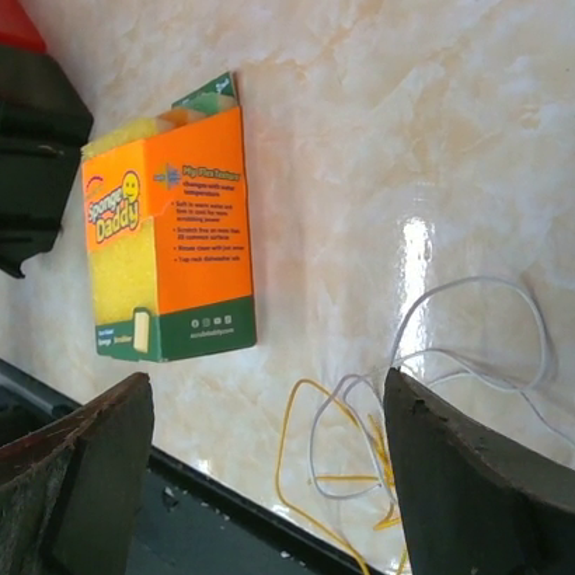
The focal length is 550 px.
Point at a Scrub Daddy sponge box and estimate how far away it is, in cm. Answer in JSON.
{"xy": [166, 218], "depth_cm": 27.8}
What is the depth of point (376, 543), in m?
0.28
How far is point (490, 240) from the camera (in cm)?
22.1
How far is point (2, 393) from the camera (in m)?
0.64
